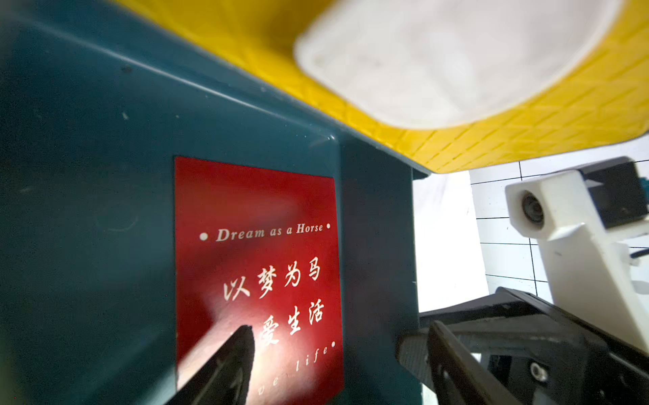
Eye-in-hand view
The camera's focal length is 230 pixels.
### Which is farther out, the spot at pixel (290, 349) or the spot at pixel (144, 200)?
The spot at pixel (290, 349)

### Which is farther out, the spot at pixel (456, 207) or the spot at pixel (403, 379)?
The spot at pixel (456, 207)

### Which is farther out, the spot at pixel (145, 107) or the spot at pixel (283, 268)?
The spot at pixel (283, 268)

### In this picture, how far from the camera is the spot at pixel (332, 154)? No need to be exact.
About 16 cm

